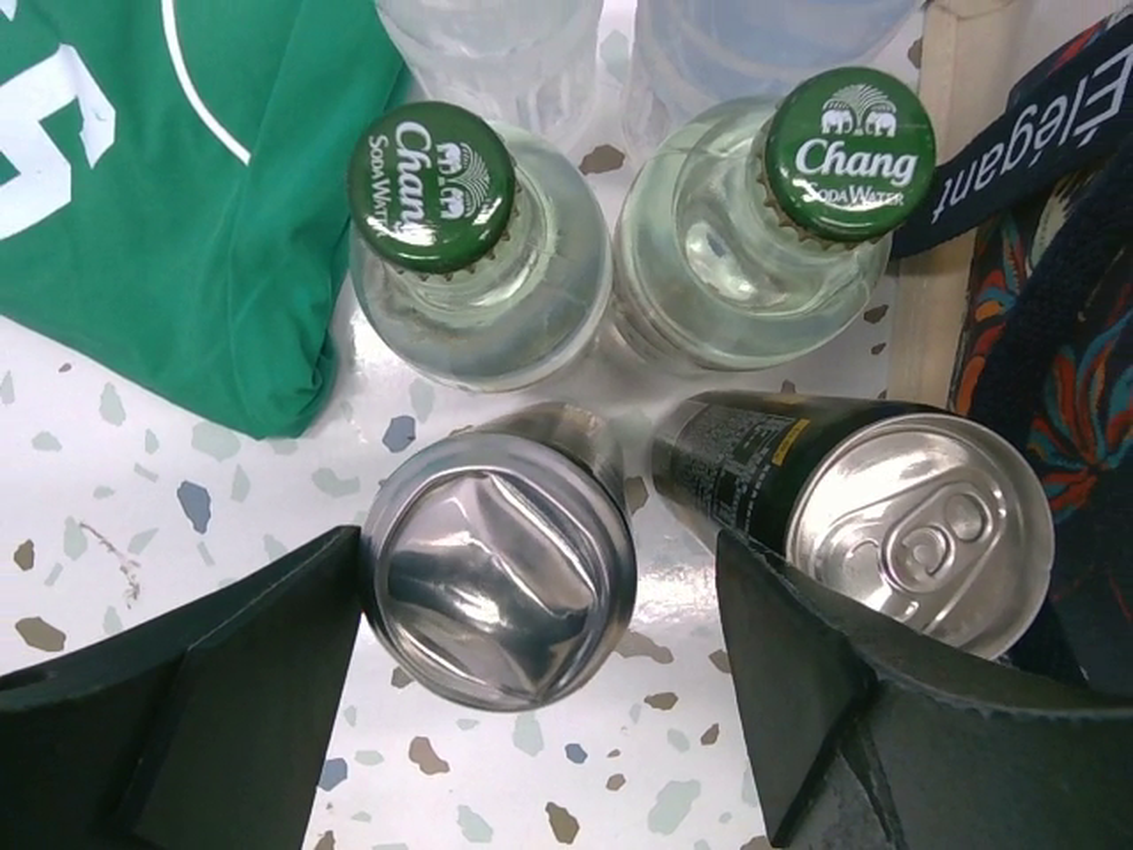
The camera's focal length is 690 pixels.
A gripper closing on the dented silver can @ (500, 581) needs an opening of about 52 mm.
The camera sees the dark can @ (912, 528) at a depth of 128 mm.
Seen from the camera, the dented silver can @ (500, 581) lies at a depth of 126 mm.
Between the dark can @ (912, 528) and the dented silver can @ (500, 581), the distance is 77 mm.
